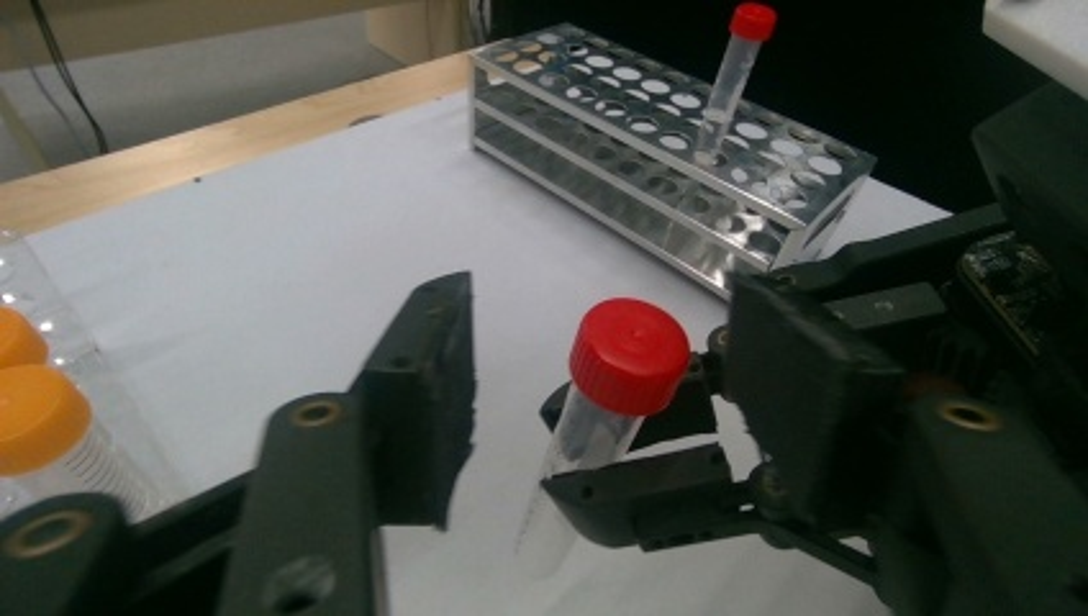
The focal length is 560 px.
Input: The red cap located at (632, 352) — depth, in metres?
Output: 0.107
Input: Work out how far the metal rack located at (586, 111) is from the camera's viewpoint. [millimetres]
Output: 329
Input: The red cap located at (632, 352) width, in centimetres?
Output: 2.1
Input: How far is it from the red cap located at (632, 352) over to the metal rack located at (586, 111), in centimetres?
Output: 25.5
